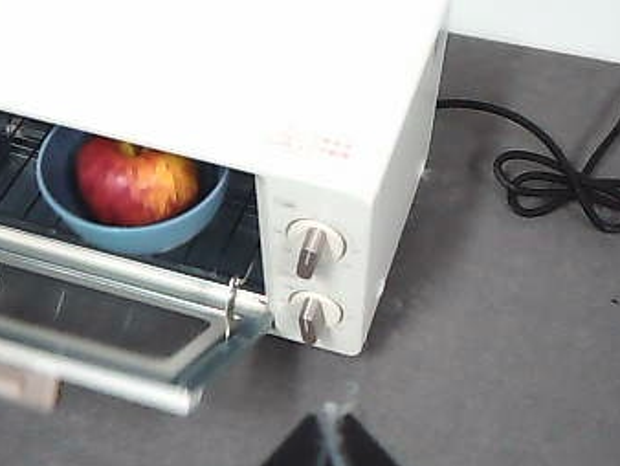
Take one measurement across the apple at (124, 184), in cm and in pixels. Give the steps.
Actual span ≈ 7.8 cm
Edges: (75, 174), (196, 199)
Span in the image = √((196 - 75)² + (199 - 174)²) = 124 px
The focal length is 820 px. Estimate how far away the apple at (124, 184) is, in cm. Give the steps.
Depth = focal length · actual span / span in the image = 820 · 7.8 / 124 = 51.6 cm
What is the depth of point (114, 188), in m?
0.527
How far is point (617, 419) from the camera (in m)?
0.598
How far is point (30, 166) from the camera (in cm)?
64.2
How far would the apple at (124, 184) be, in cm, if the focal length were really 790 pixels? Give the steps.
Depth = focal length · actual span / span in the image = 790 · 7.8 / 124 = 49.7 cm
